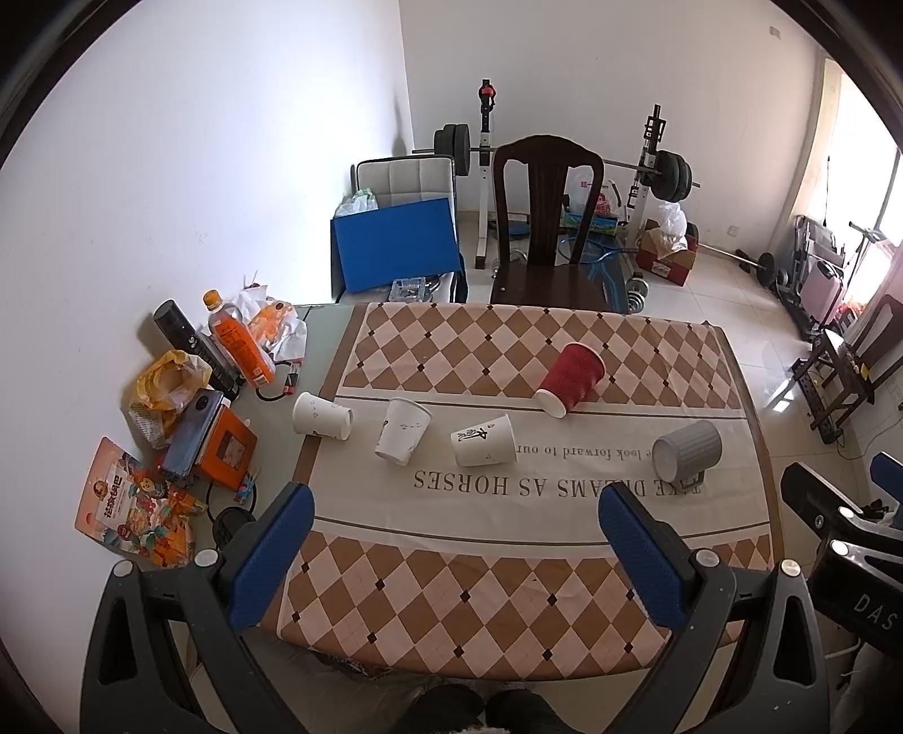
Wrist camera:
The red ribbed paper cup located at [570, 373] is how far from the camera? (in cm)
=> 54.7 cm
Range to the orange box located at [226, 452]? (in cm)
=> 48.8 cm
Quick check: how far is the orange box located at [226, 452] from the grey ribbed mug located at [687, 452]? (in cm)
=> 74.7 cm
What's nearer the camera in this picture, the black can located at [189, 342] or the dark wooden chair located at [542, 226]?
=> the black can
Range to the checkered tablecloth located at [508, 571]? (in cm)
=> 43.7 cm
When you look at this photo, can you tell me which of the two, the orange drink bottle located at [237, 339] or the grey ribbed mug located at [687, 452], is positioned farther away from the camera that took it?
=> the orange drink bottle
